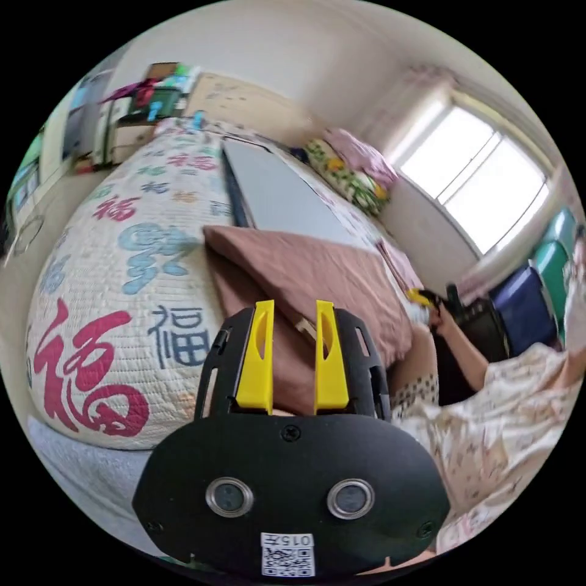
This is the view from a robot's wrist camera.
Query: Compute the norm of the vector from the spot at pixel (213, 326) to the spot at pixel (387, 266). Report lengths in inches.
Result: 39.4 inches
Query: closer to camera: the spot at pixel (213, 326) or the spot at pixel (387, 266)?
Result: The spot at pixel (213, 326)
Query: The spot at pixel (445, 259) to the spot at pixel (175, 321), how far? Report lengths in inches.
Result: 82.3 inches
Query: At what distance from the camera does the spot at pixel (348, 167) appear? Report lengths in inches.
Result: 55.3 inches
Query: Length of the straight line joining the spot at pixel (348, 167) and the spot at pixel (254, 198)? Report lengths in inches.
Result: 58.9 inches
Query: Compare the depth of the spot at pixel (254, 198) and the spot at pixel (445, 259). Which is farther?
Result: The spot at pixel (445, 259)
